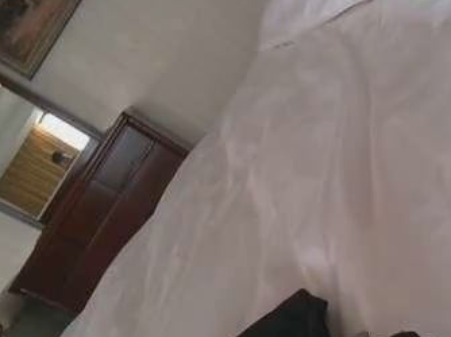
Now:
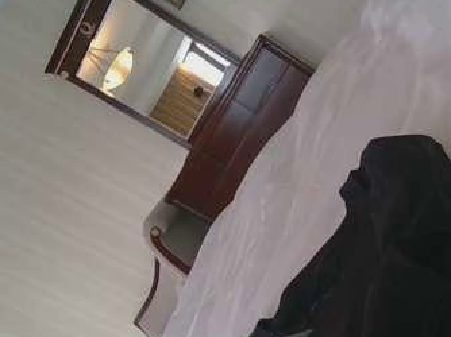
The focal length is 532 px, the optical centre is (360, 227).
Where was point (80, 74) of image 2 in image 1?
out of view
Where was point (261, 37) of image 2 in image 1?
[124, 114]
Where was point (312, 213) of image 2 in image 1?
out of view
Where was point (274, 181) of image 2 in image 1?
[120, 322]
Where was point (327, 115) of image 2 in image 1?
[176, 259]
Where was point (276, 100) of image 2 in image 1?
[141, 179]
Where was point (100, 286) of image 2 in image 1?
out of view
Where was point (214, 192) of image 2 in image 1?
[69, 278]
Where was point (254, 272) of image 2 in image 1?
out of view
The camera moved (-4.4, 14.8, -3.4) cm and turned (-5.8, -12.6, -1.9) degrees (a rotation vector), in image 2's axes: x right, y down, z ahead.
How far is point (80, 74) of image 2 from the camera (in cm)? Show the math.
Match in image 1: out of view, so can't triangulate
Depth by eye ≈ 334.8 cm
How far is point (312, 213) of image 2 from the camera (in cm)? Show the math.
Match in image 1: out of view, so can't triangulate
Depth by eye ≈ 60.7 cm
